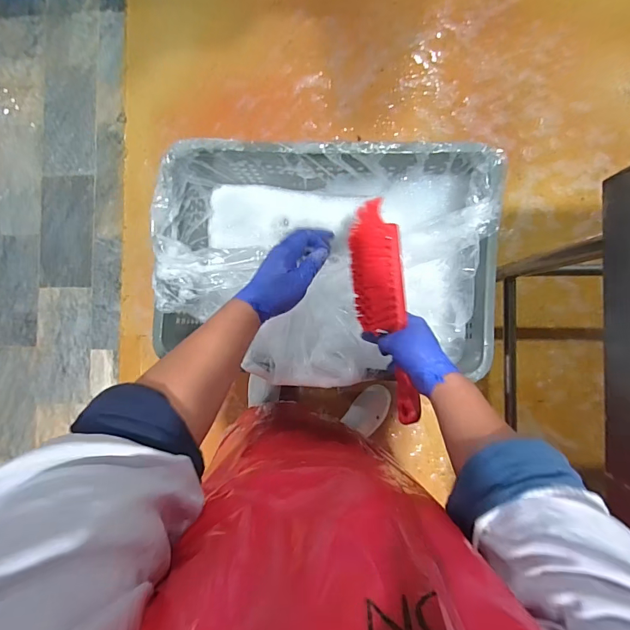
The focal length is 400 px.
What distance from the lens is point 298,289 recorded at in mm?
490

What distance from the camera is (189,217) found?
68.6cm

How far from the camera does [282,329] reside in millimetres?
628

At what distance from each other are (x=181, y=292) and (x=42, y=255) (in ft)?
3.729

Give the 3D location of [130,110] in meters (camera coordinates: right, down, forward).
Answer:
(-0.650, -0.721, 1.420)

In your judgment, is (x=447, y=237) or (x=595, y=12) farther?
(x=595, y=12)

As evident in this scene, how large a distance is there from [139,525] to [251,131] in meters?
1.345

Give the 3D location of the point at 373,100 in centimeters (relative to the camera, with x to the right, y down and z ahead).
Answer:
(19.4, -71.8, 134.6)

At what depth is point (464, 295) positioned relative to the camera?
66.1cm

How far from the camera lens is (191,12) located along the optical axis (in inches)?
55.30

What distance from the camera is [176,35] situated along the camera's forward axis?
4.659 ft

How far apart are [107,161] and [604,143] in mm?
1671

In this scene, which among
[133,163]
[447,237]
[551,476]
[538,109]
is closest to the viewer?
[551,476]

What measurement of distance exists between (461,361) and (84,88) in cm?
158.7

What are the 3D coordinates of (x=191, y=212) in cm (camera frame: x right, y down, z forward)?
(-21.4, -17.8, 69.7)

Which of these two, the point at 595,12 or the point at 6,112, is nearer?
the point at 595,12

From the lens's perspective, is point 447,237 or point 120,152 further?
point 120,152

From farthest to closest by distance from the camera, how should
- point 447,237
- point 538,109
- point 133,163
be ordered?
point 133,163
point 538,109
point 447,237

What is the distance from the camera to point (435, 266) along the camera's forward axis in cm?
64.6

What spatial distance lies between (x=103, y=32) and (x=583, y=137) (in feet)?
5.603

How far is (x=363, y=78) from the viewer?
1349 millimetres

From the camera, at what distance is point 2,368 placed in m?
1.421

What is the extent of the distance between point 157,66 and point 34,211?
675 millimetres
